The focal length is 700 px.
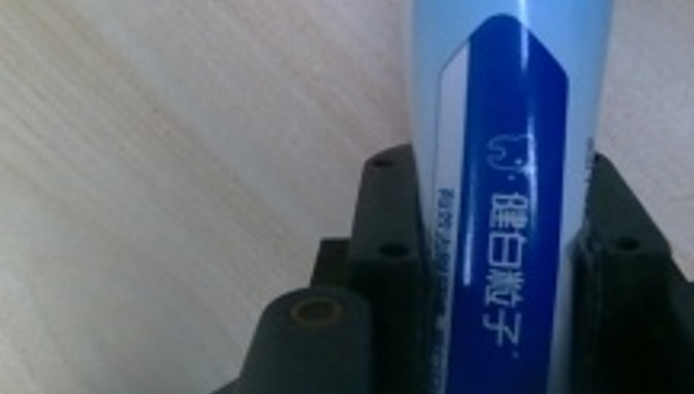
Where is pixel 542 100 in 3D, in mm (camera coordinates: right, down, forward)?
(20, -10, 70)

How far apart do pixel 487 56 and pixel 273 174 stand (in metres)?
0.063

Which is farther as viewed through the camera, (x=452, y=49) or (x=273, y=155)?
(x=273, y=155)

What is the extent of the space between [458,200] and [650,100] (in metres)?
0.060

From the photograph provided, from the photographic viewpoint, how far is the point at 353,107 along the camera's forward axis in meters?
0.124

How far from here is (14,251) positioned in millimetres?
133

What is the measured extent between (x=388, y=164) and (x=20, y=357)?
0.076m

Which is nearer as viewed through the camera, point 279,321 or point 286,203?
point 279,321

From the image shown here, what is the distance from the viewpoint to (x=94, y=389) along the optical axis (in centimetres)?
13.1

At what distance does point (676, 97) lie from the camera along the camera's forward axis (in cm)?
11.4

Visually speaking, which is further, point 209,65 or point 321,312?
point 209,65

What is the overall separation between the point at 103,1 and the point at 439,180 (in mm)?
84

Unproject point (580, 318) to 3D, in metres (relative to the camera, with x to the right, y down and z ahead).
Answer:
(0.026, 0.014, 0.076)

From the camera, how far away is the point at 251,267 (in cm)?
12.7

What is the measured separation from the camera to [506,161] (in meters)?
0.072

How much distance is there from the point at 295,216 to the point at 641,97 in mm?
64

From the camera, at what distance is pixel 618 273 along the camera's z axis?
0.073 m

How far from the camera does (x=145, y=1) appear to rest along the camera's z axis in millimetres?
128

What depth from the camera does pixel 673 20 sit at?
11.3 cm

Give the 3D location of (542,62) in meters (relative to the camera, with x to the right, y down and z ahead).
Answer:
(0.020, -0.014, 0.068)

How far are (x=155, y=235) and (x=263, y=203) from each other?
0.067ft
